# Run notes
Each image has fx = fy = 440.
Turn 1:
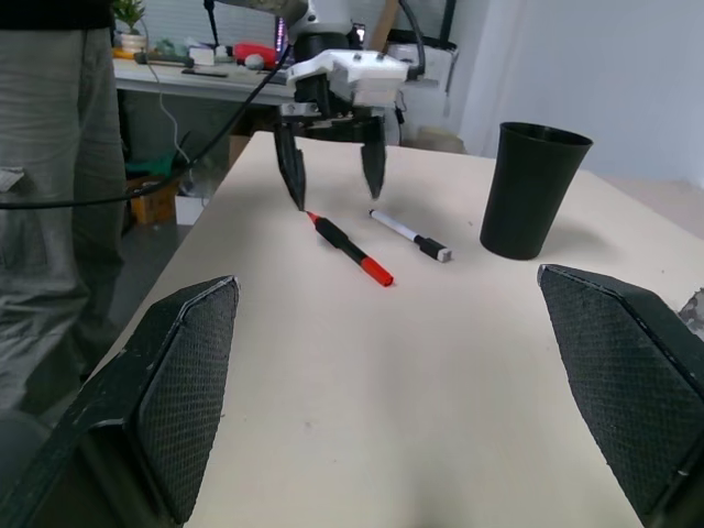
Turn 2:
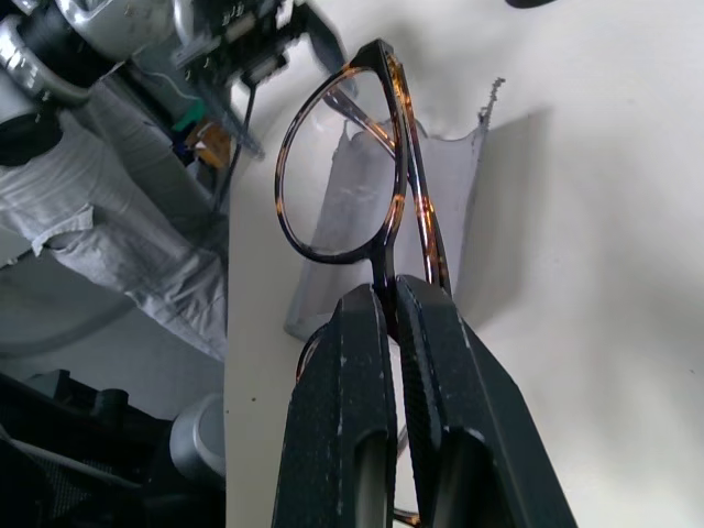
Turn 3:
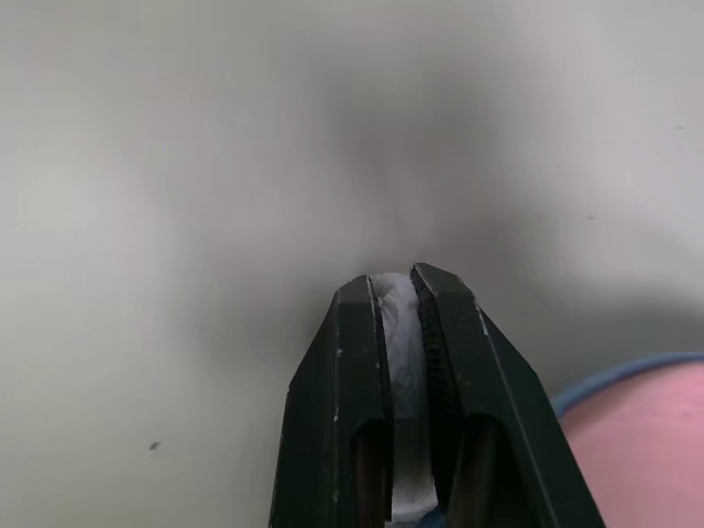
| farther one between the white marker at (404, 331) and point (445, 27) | point (445, 27) |
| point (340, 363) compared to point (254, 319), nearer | point (340, 363) |
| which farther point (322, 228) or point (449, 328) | point (322, 228) |
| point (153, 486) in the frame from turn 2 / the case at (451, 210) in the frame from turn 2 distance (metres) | 0.324 |
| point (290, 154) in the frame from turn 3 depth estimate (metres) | 0.109 |
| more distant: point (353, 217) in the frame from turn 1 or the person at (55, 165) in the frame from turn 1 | person at (55, 165) in the frame from turn 1 |
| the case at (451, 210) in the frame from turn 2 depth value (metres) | 0.253 |
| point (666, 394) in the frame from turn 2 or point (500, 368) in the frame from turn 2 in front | point (500, 368) in the frame from turn 2 |
